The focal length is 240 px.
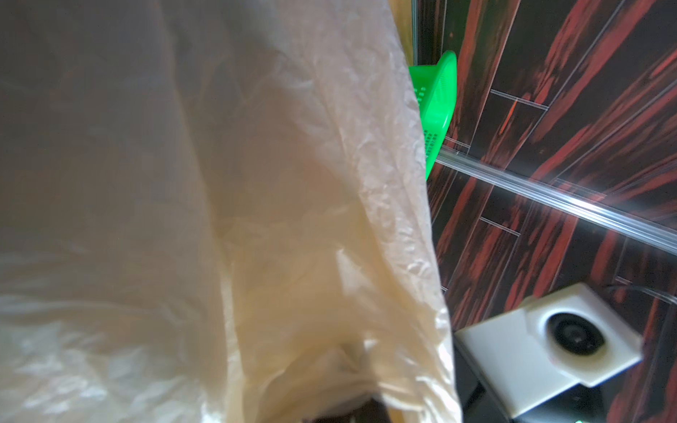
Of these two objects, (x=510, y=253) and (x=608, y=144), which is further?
(x=510, y=253)

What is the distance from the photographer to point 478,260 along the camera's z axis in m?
0.682

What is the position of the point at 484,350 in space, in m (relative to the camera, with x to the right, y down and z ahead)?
(0.087, 0.078, 0.141)

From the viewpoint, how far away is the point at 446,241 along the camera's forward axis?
28.29 inches

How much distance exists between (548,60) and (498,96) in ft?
0.355

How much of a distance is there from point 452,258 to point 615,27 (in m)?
0.532

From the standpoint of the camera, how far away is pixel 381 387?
0.244 feet

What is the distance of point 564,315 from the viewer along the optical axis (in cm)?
10.9

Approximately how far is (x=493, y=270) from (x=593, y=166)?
0.314m

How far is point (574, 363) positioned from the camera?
10.3 centimetres

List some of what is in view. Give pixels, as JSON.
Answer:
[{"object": "film", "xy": [291, 222]}]

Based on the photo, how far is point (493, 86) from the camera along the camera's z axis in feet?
1.543

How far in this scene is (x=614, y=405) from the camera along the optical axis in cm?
50.8

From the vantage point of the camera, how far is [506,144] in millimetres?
584

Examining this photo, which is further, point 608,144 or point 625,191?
point 625,191

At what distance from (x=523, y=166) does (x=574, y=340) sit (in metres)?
0.657

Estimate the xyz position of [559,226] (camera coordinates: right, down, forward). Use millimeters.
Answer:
(605, 37, 645)

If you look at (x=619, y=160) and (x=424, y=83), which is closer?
(x=424, y=83)
